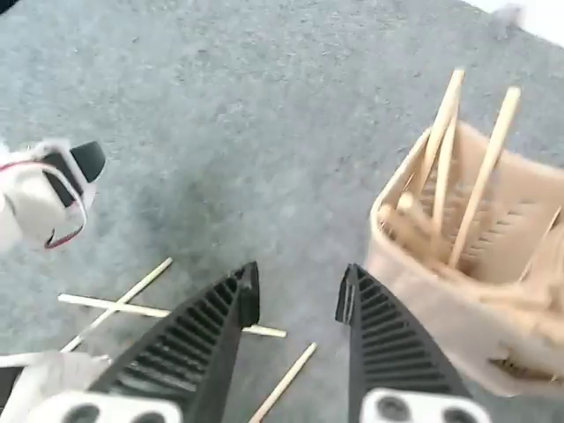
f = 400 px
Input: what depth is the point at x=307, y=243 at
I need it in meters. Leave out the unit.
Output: 0.350
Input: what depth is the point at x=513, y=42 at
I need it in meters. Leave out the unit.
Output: 0.406
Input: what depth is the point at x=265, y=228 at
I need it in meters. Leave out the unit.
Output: 0.361
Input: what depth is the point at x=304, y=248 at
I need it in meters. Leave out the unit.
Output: 0.349
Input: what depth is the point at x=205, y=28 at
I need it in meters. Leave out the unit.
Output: 0.475
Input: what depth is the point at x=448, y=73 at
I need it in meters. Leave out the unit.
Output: 0.400
